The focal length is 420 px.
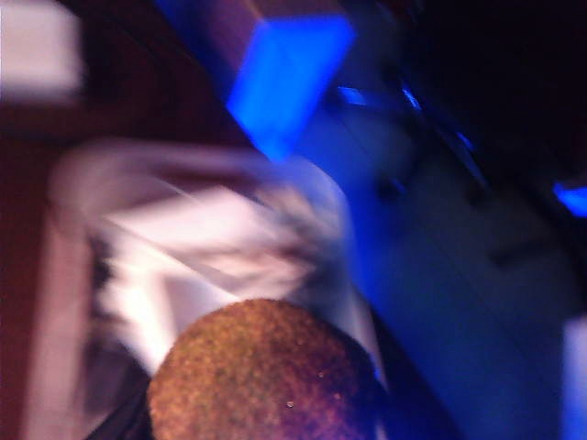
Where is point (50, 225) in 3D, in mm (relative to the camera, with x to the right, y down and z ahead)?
(-160, 3, 268)

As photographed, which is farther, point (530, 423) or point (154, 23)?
point (530, 423)

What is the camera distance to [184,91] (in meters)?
0.36

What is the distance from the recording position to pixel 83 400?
0.676ft

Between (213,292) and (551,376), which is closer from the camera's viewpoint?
(213,292)

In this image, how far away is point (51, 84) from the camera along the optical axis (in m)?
0.30

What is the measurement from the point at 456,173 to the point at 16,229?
158.6 cm

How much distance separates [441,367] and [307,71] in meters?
1.06

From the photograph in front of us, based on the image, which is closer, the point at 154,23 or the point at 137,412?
the point at 137,412

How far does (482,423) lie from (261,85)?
3.968ft

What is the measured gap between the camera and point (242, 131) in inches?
14.25

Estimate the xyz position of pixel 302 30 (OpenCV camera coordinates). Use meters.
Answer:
(0.001, -0.194, 0.425)

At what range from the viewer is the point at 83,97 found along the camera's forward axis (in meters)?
0.32

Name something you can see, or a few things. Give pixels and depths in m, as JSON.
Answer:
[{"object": "kiwi", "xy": [267, 371], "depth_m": 0.079}]

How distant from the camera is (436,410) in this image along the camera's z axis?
32.0 centimetres

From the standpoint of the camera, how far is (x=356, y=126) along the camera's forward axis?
5.122ft

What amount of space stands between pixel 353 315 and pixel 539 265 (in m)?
1.66

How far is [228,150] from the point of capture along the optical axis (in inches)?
13.65
